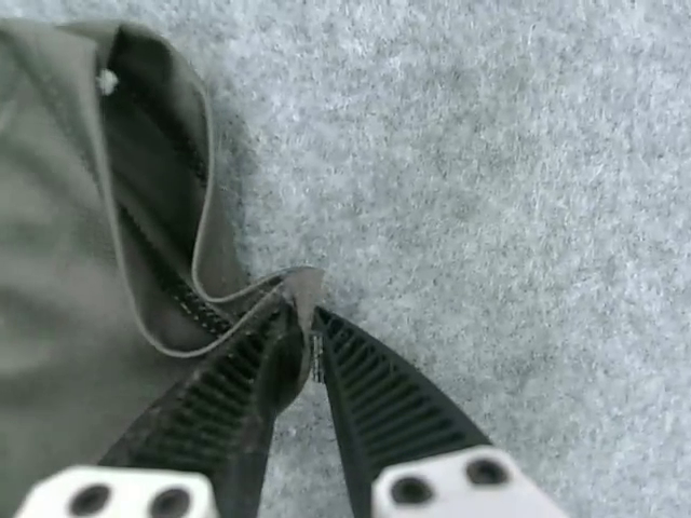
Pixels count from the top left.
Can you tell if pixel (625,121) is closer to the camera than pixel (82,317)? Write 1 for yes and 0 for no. 0
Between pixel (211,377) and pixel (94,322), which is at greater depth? Pixel (94,322).
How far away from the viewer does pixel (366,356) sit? 11.0 centimetres.
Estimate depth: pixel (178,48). 12.6 centimetres.
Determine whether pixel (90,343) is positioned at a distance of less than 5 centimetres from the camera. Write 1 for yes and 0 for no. 0
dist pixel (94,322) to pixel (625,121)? 17.6 centimetres.
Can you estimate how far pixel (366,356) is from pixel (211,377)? 3.4 centimetres.
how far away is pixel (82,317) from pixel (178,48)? 7.2 centimetres.
